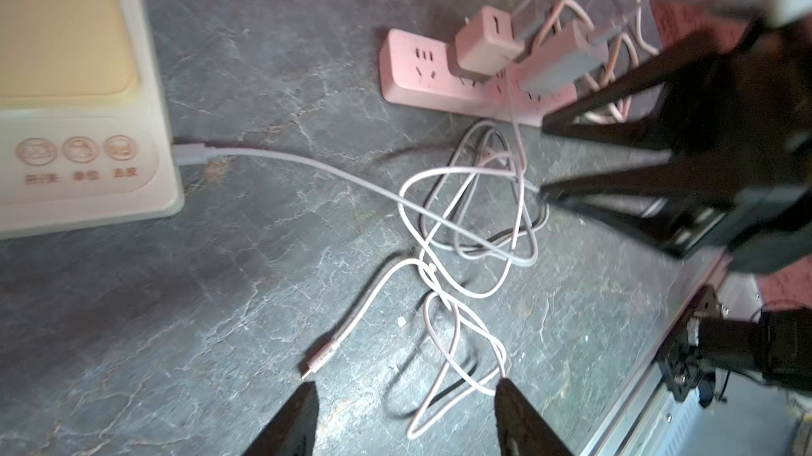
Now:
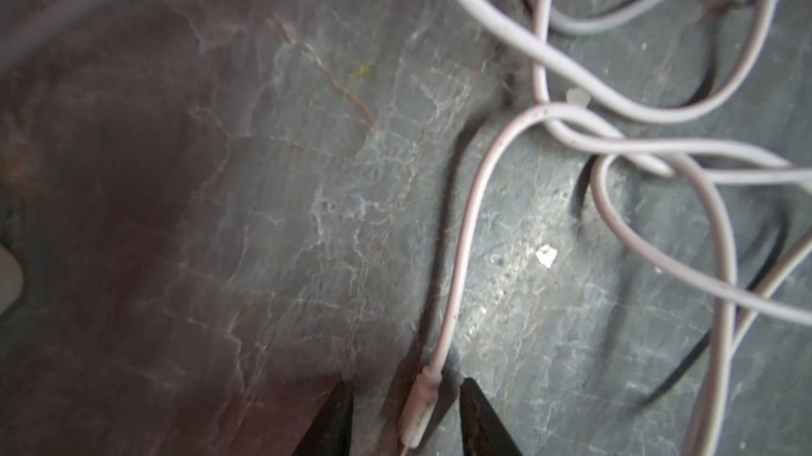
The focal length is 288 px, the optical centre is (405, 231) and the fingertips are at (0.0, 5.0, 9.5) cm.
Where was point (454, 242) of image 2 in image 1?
[368, 293]
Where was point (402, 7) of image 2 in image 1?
[388, 205]
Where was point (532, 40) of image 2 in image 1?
[423, 241]
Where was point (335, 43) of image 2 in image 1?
[361, 201]
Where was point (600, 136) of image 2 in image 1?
[434, 283]
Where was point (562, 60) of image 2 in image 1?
[431, 252]
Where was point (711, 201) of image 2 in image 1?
[457, 328]
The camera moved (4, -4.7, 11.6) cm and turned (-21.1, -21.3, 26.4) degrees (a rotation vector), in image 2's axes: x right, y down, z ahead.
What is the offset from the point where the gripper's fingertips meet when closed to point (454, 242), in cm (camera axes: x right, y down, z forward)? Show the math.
Same point in image 1: (368, 293)
Lens distortion: small, but non-square pixels can throw off triangulation
Depth by eye ≈ 9.6 cm
Right of the camera = (x − centre x) × depth ÷ focal length = (454 − 405) × 9.6 ÷ 288 = 1.6 cm
Down from the camera = (y − centre y) × depth ÷ focal length = (242 − 231) × 9.6 ÷ 288 = 0.4 cm
From the fingertips = (right, down, depth) − fingertips = (1.6, 0.4, 9.6) − (0.0, 5.0, 9.5) = (1.6, -4.6, 0.1) cm
Between the fingers? no
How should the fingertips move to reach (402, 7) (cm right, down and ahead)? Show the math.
Same point in image 1: (388, 205)
Lens distortion: small, but non-square pixels can throw off triangulation
Depth by eye ≈ 8.6 cm
Right of the camera ≈ -0.1 cm
Down from the camera ≈ -6.3 cm
From the fingertips = (right, down, depth) − fingertips = (-0.1, -6.3, 8.6) − (0.0, 5.0, 9.5) = (-0.1, -11.3, -0.9) cm
Between the fingers? no
